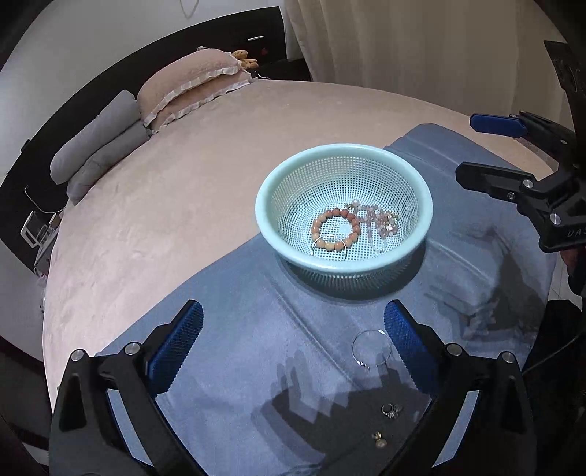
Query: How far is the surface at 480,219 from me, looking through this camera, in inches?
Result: About 10.3 in
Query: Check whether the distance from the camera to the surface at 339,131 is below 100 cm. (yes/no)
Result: Yes
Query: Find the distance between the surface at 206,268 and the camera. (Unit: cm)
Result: About 31.5 cm
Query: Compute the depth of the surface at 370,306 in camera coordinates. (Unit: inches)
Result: About 9.5 in
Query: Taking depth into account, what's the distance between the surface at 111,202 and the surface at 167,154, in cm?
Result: About 26.3 cm
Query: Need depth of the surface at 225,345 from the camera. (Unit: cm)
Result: About 24.1 cm
